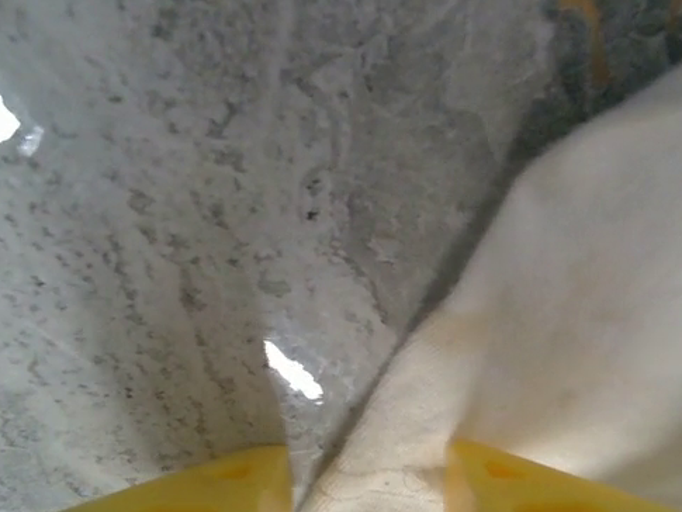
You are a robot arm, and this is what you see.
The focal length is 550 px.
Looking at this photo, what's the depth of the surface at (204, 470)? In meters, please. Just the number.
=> 0.08
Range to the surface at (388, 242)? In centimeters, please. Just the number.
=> 7
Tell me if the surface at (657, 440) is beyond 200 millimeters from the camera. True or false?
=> False
